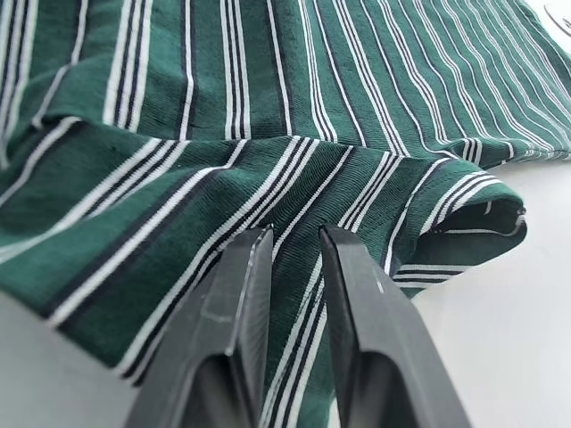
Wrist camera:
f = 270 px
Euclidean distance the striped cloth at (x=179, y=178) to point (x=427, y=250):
10.4cm
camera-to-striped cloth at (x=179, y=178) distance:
9.0cm
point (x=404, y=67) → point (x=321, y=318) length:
16.7cm
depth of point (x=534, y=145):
18.5cm
